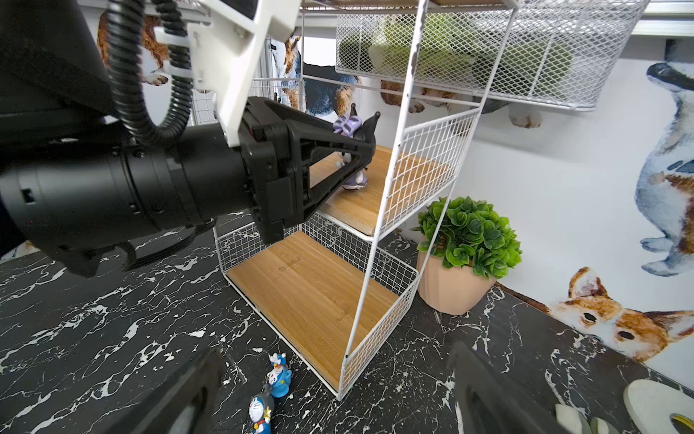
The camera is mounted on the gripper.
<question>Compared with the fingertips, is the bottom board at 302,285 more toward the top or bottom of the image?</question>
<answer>top</answer>
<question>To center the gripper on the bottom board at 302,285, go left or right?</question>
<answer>left</answer>
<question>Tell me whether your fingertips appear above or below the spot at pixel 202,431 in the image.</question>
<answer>above</answer>
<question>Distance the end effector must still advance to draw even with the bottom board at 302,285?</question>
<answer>about 29.2 centimeters</answer>
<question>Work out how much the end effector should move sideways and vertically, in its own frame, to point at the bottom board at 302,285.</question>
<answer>left by 6.8 centimeters; down by 21.7 centimeters</answer>
